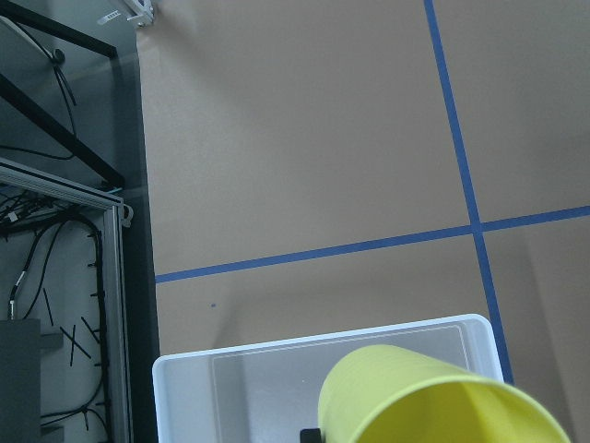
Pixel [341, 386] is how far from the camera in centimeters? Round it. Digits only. 18
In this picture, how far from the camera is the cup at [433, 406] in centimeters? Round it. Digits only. 20
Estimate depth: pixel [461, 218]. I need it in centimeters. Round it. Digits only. 47
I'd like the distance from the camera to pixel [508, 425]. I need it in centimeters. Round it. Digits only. 17
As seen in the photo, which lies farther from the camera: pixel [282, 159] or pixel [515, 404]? pixel [282, 159]
